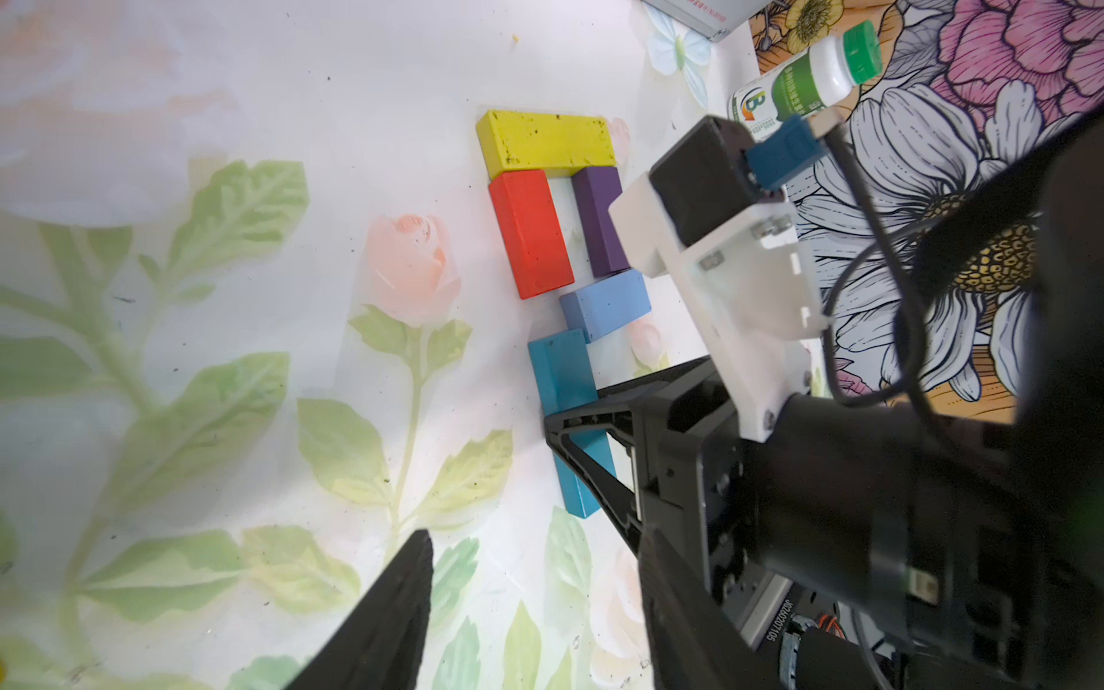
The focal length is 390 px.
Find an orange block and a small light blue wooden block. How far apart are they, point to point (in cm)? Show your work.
Orange block: pixel (526, 219), depth ≈ 19.9 cm
Small light blue wooden block: pixel (611, 303), depth ≈ 23.0 cm
Gap in the image plane ≈ 6.2 cm
Depth gap = 23.0 - 19.9 = 3.1 cm
Total distance = sqrt(gap in the image plane^2 + depth gap^2) = sqrt(6.2^2 + 3.1^2) = 6.9 cm
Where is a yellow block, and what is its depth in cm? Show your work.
Location: (558, 145)
Edge pixels: (545, 114), (547, 174)
Size in pixels = sqrt((547 - 545)^2 + (174 - 114)^2) = 60 px
Physical size ≈ 3.2 cm
Depth = focal length * physical size / size in pixels = 390 * 3.2 / 60 = 20.8 cm
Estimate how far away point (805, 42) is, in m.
0.46
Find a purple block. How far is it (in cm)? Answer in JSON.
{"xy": [595, 183], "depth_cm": 23.3}
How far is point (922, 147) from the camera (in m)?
0.41
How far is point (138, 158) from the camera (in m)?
0.13
